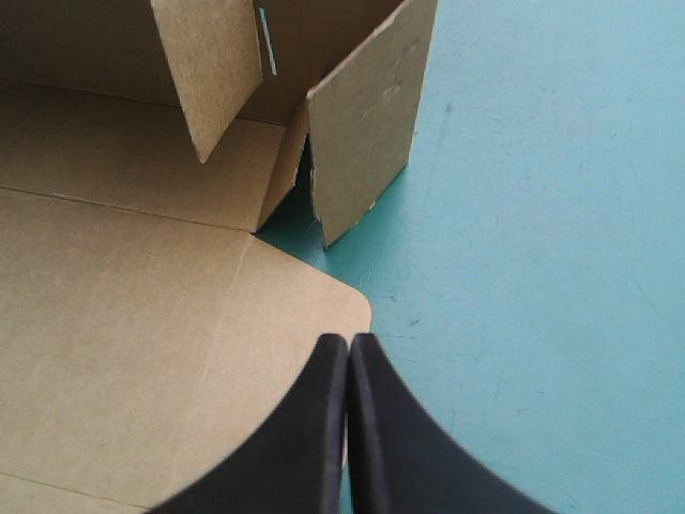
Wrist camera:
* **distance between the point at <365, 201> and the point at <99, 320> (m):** 0.20
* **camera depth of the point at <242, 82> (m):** 0.33
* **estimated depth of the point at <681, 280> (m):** 0.37
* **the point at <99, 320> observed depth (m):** 0.35
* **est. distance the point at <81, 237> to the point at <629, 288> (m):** 0.38
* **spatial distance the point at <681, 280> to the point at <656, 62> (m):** 0.20
